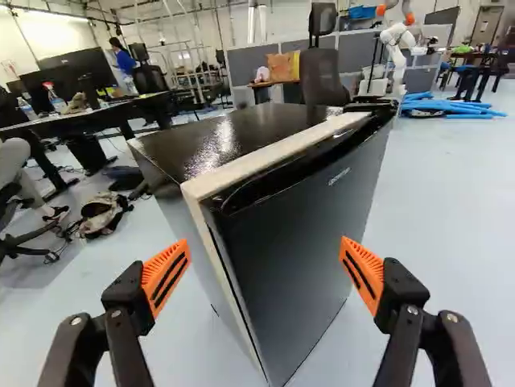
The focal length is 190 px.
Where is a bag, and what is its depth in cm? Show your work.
Location: (102, 213)
Edges: (88, 201), (115, 229)
Size in the image = sqrt((115 - 88)^2 + (229 - 201)^2) = 39 px
Physical size: about 28.7 cm
Depth = focal length * physical size / size in the image = 190 * 28.7 / 39 = 139.8 cm
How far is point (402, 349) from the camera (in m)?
0.086
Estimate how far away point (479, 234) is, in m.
1.077
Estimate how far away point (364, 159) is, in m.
0.401
